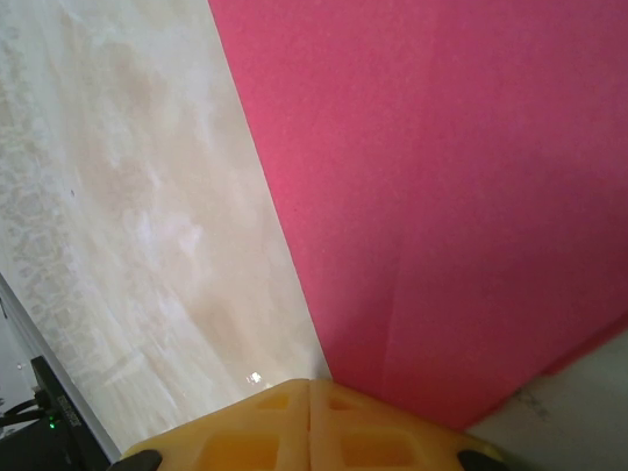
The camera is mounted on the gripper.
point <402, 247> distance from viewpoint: 0.07 meters
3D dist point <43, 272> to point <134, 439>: 0.12 meters
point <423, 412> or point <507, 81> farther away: point <423, 412>
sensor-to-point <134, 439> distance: 0.24 meters
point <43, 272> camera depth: 0.28 meters
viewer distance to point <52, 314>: 0.30 meters
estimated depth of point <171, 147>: 0.11 meters
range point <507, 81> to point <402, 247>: 0.03 meters
